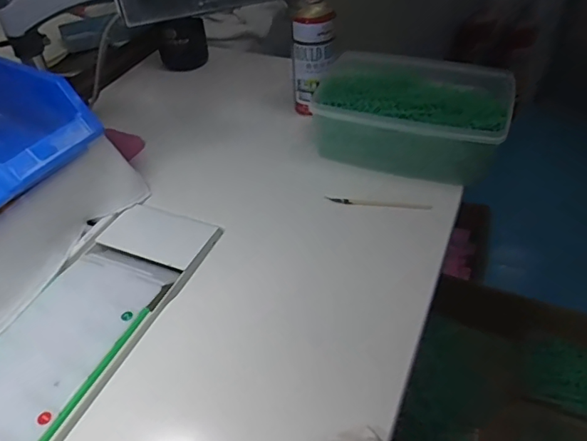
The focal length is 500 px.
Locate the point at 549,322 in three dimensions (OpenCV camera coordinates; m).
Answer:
(0.372, 0.149, 0.727)

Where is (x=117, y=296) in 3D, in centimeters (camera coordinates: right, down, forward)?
(-18.5, 8.0, 52.7)

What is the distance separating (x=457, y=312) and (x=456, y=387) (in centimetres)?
14.3

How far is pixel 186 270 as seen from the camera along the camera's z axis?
565 millimetres

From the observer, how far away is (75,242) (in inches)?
23.42

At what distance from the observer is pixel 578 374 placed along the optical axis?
69.2 cm

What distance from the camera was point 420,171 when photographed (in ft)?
2.157

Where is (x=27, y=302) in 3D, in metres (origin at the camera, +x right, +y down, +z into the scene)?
(-0.281, 0.086, 0.528)

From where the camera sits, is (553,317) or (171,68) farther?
(171,68)

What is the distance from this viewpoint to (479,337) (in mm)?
748

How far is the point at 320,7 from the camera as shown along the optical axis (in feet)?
2.283

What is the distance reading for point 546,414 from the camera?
26.35 inches

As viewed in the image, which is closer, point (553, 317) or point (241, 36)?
point (553, 317)

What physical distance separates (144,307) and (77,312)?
0.067m

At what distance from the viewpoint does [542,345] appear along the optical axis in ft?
2.417

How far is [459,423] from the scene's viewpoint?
26.50 inches

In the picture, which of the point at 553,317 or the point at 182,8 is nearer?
the point at 182,8

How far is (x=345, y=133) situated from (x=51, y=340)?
416 mm

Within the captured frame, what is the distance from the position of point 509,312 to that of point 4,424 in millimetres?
660

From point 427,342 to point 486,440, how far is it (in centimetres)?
14.5

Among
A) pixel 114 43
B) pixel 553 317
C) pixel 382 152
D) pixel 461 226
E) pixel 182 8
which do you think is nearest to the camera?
pixel 182 8

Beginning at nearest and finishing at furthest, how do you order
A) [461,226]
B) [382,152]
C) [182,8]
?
[182,8], [382,152], [461,226]
